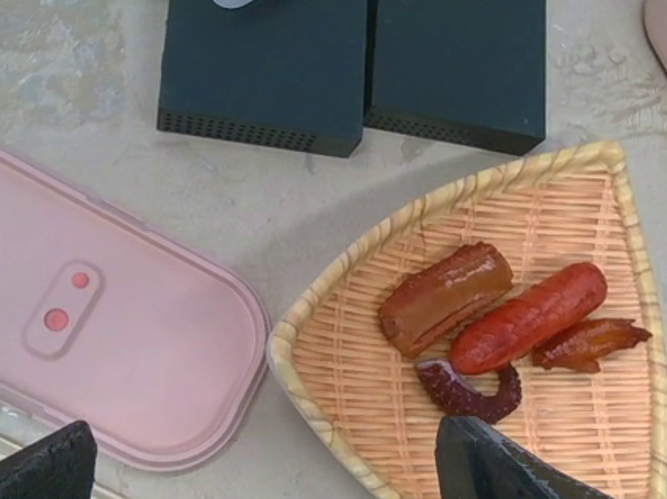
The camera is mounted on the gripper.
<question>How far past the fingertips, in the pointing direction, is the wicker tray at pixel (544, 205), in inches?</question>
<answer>7.8 in.</answer>
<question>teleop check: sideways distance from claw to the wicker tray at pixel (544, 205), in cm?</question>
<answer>13.1 cm right.</answer>
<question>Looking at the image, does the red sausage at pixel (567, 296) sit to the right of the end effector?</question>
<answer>Yes.</answer>
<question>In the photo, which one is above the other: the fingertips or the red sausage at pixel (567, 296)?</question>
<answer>The red sausage at pixel (567, 296).</answer>
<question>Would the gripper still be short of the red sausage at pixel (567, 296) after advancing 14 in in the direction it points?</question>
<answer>No.</answer>
